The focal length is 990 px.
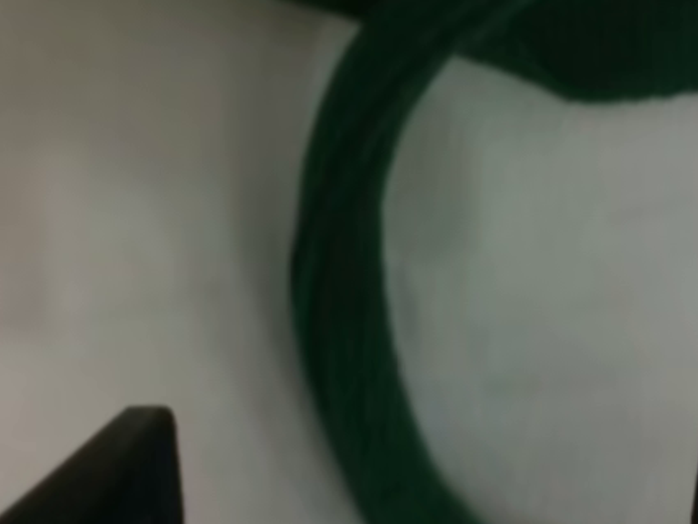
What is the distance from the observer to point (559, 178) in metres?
0.166

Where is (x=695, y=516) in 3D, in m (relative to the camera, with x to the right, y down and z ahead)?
(0.043, 0.032, 0.124)

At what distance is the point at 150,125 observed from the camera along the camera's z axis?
165 mm

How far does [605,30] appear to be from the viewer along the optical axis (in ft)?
0.488

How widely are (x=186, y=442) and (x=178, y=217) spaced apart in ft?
0.130

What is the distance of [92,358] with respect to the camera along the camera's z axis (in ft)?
0.569

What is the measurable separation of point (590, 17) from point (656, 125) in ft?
0.087

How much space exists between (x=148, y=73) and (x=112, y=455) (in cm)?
7.6

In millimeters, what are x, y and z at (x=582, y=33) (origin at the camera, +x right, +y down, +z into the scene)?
(36, -35, 150)

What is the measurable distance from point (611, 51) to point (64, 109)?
88 millimetres

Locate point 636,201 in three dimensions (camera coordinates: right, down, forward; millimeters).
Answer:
(49, -10, 168)

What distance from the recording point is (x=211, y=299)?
17.1 cm

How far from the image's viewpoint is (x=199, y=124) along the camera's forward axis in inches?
6.51

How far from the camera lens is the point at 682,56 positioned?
152 mm

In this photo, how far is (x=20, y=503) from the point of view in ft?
0.318

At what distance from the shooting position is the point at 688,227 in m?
0.169
